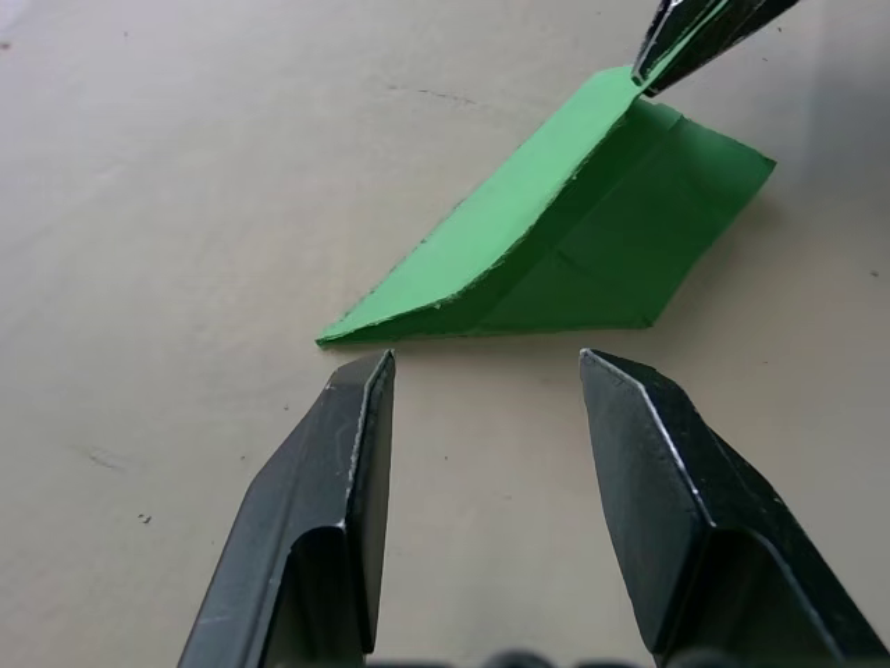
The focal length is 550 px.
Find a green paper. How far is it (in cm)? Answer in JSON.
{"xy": [581, 235], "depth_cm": 16.7}
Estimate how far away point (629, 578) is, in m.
0.074
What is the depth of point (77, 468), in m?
0.142
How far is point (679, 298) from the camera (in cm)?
17.7
